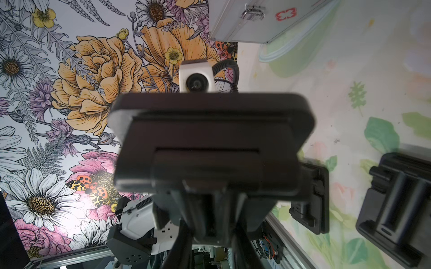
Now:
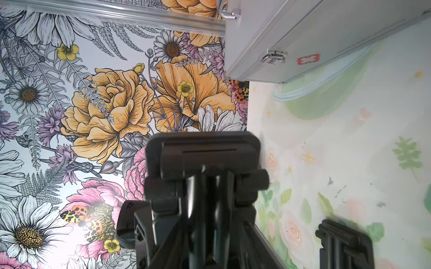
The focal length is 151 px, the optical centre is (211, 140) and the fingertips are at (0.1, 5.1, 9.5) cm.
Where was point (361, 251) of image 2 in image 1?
[319, 179]
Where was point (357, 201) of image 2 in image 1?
[320, 143]
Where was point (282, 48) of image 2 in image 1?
[259, 2]
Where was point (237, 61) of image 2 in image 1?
[219, 20]
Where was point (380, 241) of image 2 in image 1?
[334, 169]
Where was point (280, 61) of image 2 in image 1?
[259, 17]
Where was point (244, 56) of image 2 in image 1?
[225, 14]
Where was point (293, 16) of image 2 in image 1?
out of view
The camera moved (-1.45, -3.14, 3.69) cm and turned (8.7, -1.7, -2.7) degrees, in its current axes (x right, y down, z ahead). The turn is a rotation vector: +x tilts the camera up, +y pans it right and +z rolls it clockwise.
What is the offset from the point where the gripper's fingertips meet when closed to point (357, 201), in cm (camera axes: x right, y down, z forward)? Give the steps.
Same point in image 1: (320, 143)
Lens distortion: small, but non-square pixels can throw off triangulation
Depth by eye ≈ 22.6 cm
Right of the camera ≈ 21.9 cm
Down from the camera ≈ 8.6 cm
Offset = (right, down, depth) − fingertips = (21.9, 8.6, 22.6) − (0.1, 5.1, 9.5) = (21.8, 3.5, 13.1) cm
Between the fingers? no
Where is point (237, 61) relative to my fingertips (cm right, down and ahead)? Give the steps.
Same point in image 1: (219, 20)
Lens distortion: small
With the camera's turn undone = (219, 20) rotated by (-8.7, 1.7, 2.7) degrees = (227, 54)
Parallax in x = 227 − 237 = -10 px
Pixels from centre = 227 − 211 = 16 px
Depth = (focal length × move right − pixels from centre × move ahead) / parallax = (151 × (-1.45) − 16 × 3.69) / (-10) = (-218.95 − 59.04) / (-10) = -277.99 / (-10) = 27.8 cm
Right of the camera ≈ 4.7 cm
Down from the camera ≈ -13.5 cm
Offset = (right, down, depth) − fingertips = (4.7, -13.5, 27.8) − (0.1, 5.1, 9.5) = (4.6, -18.6, 18.3) cm
Between the fingers? no
